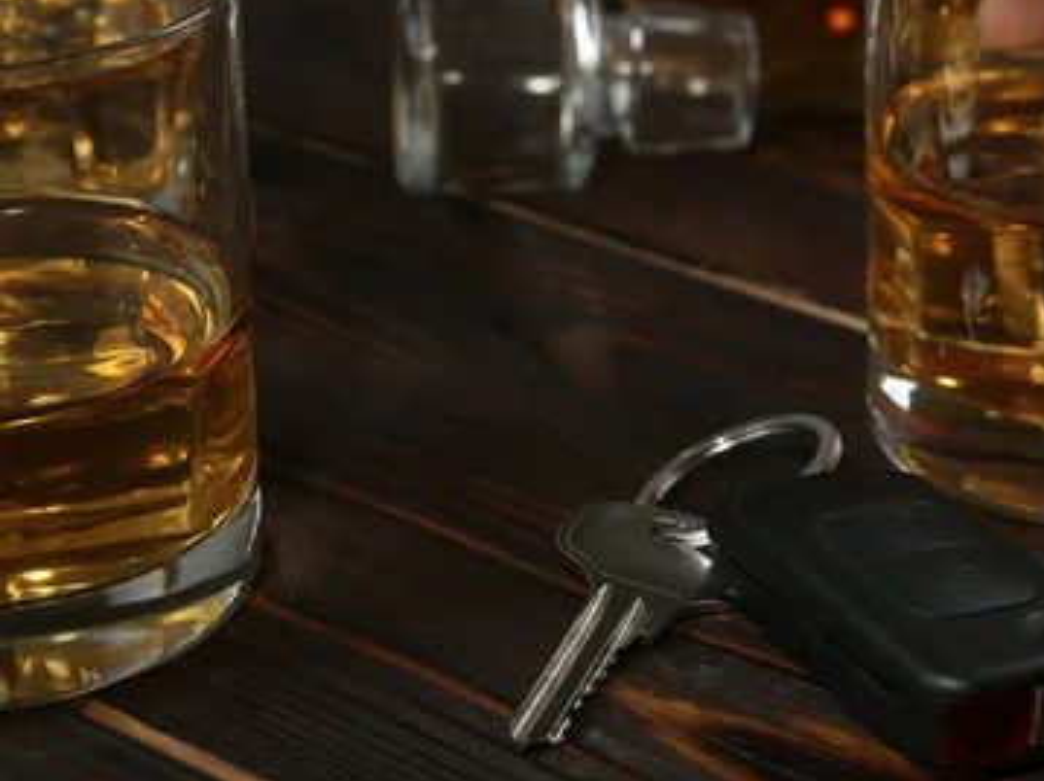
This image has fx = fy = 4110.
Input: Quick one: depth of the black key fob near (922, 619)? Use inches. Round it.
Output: 22 in, roughly.
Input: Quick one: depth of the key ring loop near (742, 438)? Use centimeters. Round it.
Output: Around 64 cm.
